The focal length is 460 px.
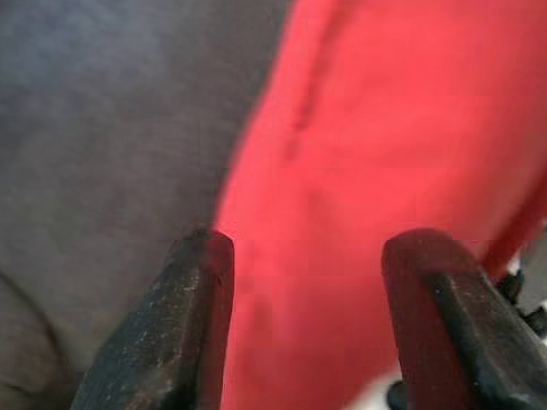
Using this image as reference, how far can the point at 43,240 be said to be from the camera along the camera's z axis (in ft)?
1.451

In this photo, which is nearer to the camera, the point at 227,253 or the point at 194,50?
the point at 227,253

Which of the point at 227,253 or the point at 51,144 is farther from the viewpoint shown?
the point at 51,144

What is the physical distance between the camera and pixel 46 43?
0.510m

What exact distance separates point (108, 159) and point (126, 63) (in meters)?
0.104

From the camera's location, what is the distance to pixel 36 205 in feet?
1.481

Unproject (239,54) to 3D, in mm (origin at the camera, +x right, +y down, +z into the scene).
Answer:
(-36, -156, 478)

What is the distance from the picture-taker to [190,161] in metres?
0.471

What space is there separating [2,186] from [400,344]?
1.584ft

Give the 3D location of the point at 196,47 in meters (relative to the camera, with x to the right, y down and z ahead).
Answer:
(-0.079, -0.161, 0.474)

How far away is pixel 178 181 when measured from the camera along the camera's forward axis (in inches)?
18.42

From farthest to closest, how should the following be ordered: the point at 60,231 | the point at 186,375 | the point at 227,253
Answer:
the point at 60,231, the point at 227,253, the point at 186,375

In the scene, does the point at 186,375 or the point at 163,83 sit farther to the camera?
the point at 163,83

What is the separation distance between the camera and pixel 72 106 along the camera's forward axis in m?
0.474

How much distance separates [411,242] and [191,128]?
0.401m

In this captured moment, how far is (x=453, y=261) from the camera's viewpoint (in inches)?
3.06

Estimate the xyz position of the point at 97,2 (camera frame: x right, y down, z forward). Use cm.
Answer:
(-19.5, -22.4, 51.2)

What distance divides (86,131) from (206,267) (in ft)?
1.420

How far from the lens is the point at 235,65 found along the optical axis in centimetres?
47.7

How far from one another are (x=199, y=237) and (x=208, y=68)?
1.348 feet

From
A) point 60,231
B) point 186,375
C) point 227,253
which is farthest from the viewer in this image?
point 60,231

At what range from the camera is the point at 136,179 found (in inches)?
17.86

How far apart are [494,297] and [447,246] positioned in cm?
1.8
